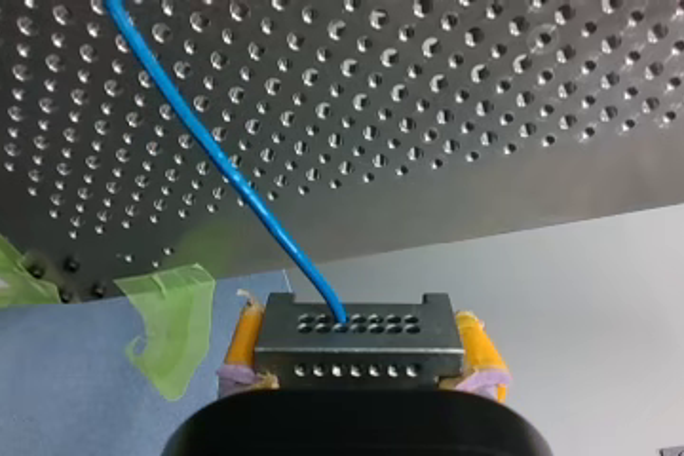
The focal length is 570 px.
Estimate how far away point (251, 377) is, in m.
0.112
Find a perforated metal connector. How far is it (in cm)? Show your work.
Position in the image: (396, 348)
Opposite edges: (259, 340), (458, 340)
Span in pixels = 458 − 259 = 199 px
True span ≈ 3.9 cm
Distance = focal length × true span / span in pixels = 570 × 3.9 / 199 = 11.2 cm
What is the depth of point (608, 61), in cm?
27.4
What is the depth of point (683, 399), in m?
0.664
